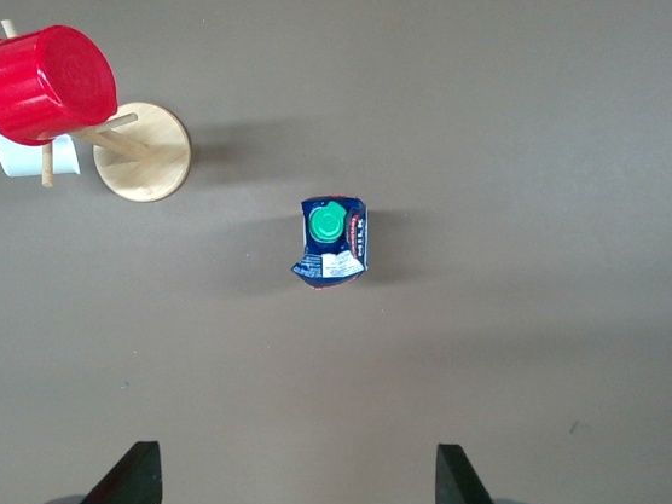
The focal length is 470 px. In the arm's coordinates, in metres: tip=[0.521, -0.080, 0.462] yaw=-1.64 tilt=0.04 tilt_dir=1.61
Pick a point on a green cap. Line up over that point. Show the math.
Green cap: pixel (328, 218)
Going straight down, the gripper lands at: (333, 309)
Error right in the image ≈ 0.003 m
Error up in the image ≈ 0.107 m
Image right, in the arm's axes = (cos(yaw), sin(yaw)) = (cos(-1.64), sin(-1.64)) = (-0.069, -0.998)
Image up, in the arm's axes = (-sin(yaw), cos(yaw)) = (0.998, -0.069)
Move = error right · image right + error up · image up = 0.003 · (-0.069, -0.998) + 0.107 · (0.998, -0.069) = (0.107, -0.010) m
New position = tip + move = (0.521, -0.080) + (0.107, -0.010) = (0.628, -0.090) m
Distance to move = √(0.107² + (-0.010)²) = 0.107 m
Lined up before moving (within 0.02 m)? 0.107 ≥ 0.02, so no
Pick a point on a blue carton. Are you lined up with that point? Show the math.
Blue carton: pixel (332, 260)
Going straight down, the gripper lands at: (333, 309)
Error right in the image ≈ 0.006 m
Error up in the image ≈ 0.070 m
Image right, in the arm's axes = (cos(yaw), sin(yaw)) = (cos(-1.64), sin(-1.64)) = (-0.069, -0.998)
Image up, in the arm's axes = (-sin(yaw), cos(yaw)) = (0.998, -0.069)
Move = error right · image right + error up · image up = 0.006 · (-0.069, -0.998) + 0.070 · (0.998, -0.069) = (0.069, -0.011) m
New position = tip + move = (0.521, -0.080) + (0.069, -0.011) = (0.590, -0.091) m
Distance to move = √(0.069² + (-0.011)²) = 0.070 m
Lined up (within 0.02 m)? 0.070 ≥ 0.02, so no
